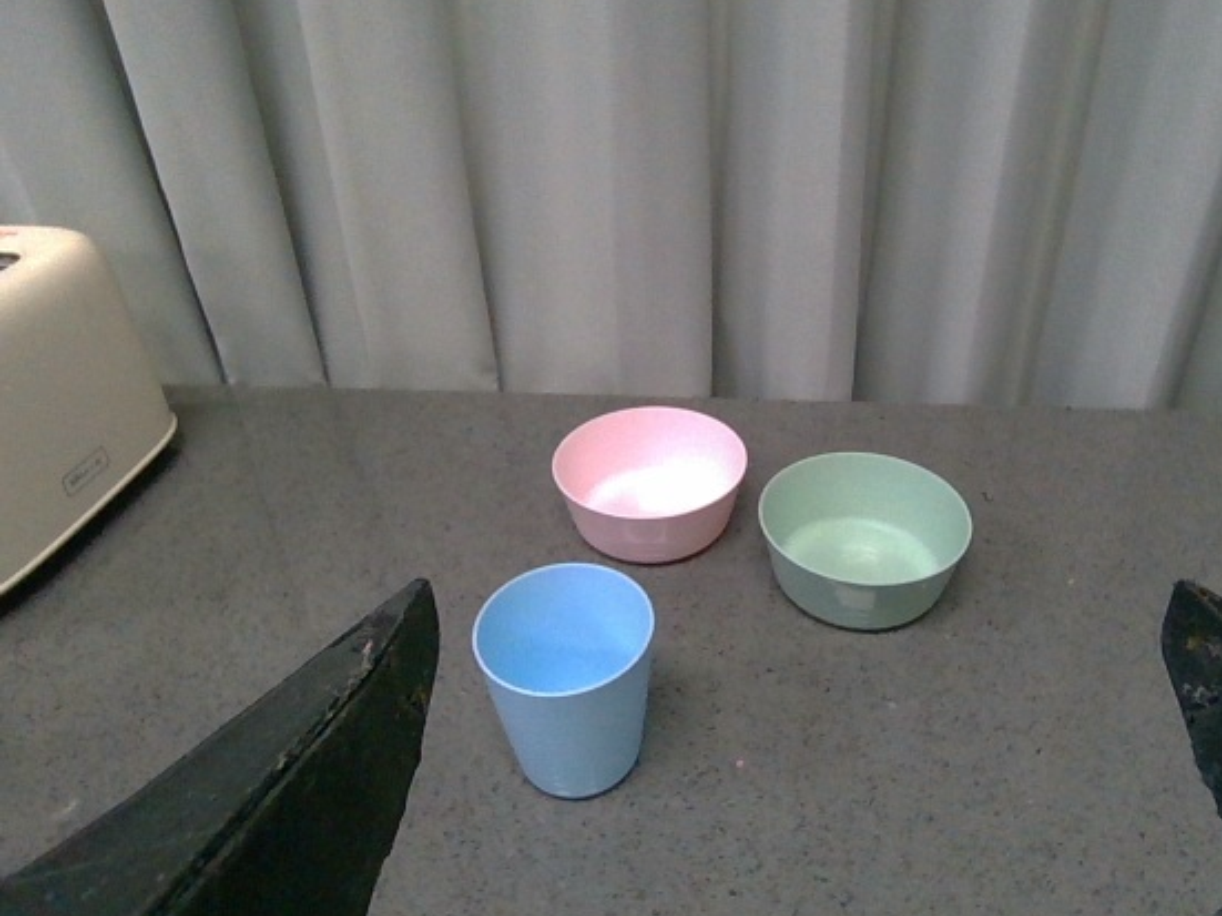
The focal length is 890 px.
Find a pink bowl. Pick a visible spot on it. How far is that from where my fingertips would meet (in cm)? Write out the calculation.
Where the fingertips would meet: pixel (780, 603), depth ≈ 10.0 cm
Pink bowl: pixel (648, 477), depth ≈ 59.8 cm
Forward = object depth − fingertip depth = 59.8 − 10.0 = 49.8 cm
Right of the fingertips ≈ -5.0 cm
Down from the fingertips ≈ 2.7 cm
Distance = √(forward² + right² + down²) = √(49.8² + (-5.0)² + 2.7²) = 50.1 cm
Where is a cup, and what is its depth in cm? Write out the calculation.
Position in the image: (564, 633)
Opposite edges: (563, 564), (563, 797)
Size in the image = 797 − 564 = 233 px
True size ≈ 10.2 cm
Distance from the camera = focal length × true size ÷ size in the image = 890 × 10.2 ÷ 233 = 39.0 cm
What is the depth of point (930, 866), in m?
0.366
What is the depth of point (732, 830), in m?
0.381
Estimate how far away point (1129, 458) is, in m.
0.636
